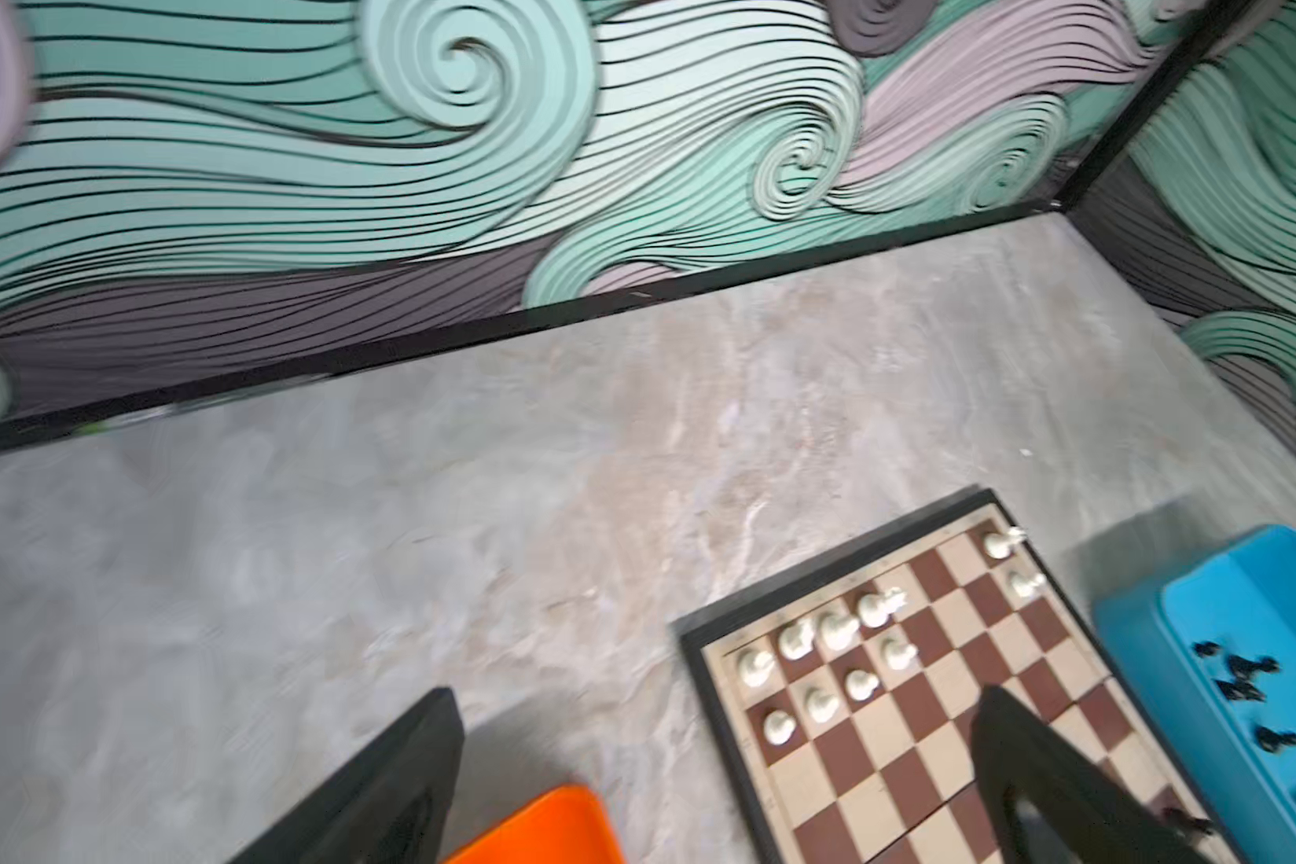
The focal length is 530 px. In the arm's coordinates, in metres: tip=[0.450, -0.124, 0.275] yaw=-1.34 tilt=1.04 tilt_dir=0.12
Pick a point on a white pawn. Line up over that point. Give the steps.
White pawn: at (860, 682)
Going straight down, the gripper lands at: (626, 754)
Gap right in the picture ~ 0.144 m
Gap up in the picture ~ 0.036 m
Picture right, in the arm's axes = (cos(yaw), sin(yaw)) = (cos(-1.34), sin(-1.34)) = (0.229, -0.973)
Picture up, in the arm's axes = (-sin(yaw), cos(yaw)) = (0.973, 0.229)
Move = gap right * picture right + gap up * picture up = 0.144 * (0.229, -0.973) + 0.036 * (0.973, 0.229) = (0.068, -0.132) m
New position = tip + move = (0.450, -0.124) + (0.068, -0.132) = (0.518, -0.256) m
Distance to move = sqrt(0.068**2 + (-0.132)**2) = 0.148 m
Lined up before the move (within 0.02 m)? 0.148 >= 0.02, so no
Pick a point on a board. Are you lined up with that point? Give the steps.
Board: at (864, 790)
Going straight down, the gripper lands at: (626, 754)
Gap right in the picture ~ 0.142 m
Gap up in the picture ~ -0.018 m
Picture right, in the arm's axes = (cos(yaw), sin(yaw)) = (cos(-1.34), sin(-1.34)) = (0.229, -0.973)
Picture up, in the arm's axes = (-sin(yaw), cos(yaw)) = (0.973, 0.229)
Move = gap right * picture right + gap up * picture up = 0.142 * (0.229, -0.973) + (-0.018) * (0.973, 0.229) = (0.015, -0.142) m
New position = tip + move = (0.450, -0.124) + (0.015, -0.142) = (0.465, -0.266) m
Distance to move = sqrt(0.015**2 + (-0.142)**2) = 0.143 m
Lined up (within 0.02 m)? 0.143 >= 0.02, so no
